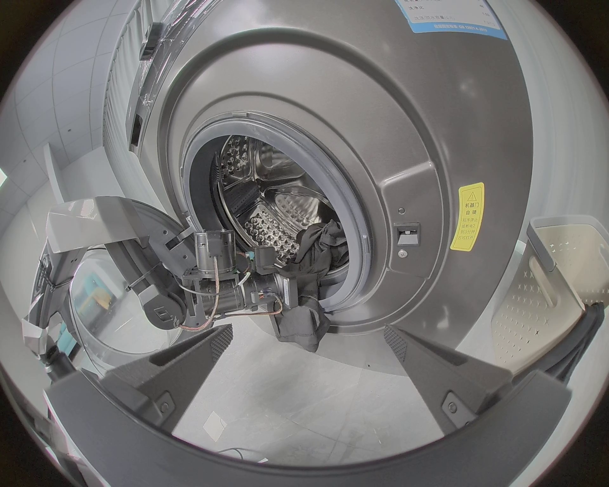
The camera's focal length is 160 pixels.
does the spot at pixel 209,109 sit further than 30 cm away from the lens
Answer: no
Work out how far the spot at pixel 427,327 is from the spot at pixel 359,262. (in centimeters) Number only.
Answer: 14.2
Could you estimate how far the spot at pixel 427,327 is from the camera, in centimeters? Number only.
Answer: 17.3
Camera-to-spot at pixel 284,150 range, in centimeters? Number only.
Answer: 12.6
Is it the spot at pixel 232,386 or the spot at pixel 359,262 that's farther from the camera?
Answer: spot at pixel 232,386
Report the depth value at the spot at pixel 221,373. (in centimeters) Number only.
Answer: 50.8
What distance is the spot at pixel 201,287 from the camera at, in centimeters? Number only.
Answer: 19.6
